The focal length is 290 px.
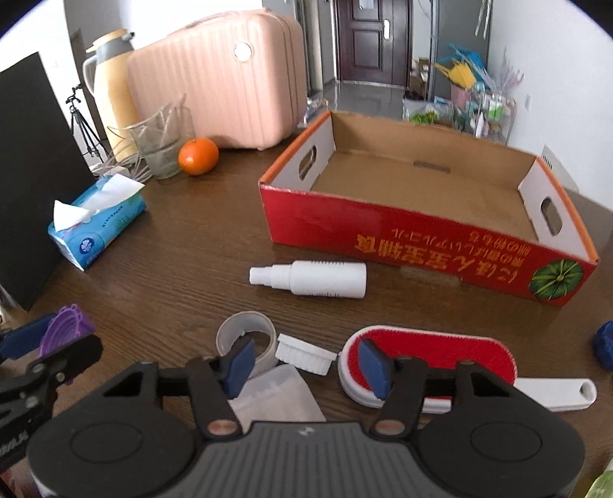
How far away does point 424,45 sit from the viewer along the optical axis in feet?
9.284

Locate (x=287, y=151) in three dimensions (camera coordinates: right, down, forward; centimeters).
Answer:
(-2.1, -12.8, 27.3)

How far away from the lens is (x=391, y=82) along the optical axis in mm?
3510

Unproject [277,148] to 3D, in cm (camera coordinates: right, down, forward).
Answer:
(-5.0, -21.1, 43.6)

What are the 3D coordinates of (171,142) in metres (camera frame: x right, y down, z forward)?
(-0.220, -0.217, 0.387)

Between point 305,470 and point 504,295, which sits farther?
point 504,295

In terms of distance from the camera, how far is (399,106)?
2.878 meters

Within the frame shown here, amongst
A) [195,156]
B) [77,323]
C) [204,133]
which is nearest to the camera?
[77,323]

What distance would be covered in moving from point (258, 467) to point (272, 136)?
43.6cm

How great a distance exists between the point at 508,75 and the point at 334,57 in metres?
3.100

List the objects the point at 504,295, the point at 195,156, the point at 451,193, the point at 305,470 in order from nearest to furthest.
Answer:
the point at 305,470
the point at 504,295
the point at 451,193
the point at 195,156

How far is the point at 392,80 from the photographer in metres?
3.490

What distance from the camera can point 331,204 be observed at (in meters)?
0.222

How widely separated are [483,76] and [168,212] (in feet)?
7.363

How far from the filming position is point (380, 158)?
1.298 ft

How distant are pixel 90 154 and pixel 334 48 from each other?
3.684 metres

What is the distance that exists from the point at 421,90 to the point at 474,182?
3.597m

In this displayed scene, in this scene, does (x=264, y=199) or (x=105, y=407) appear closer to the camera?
(x=105, y=407)

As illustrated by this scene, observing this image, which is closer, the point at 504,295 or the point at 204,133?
the point at 504,295

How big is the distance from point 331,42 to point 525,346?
4.612 meters

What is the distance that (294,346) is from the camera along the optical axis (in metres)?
0.172

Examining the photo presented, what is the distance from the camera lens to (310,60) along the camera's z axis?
2955 mm

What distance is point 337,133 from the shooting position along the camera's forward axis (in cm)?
39.0
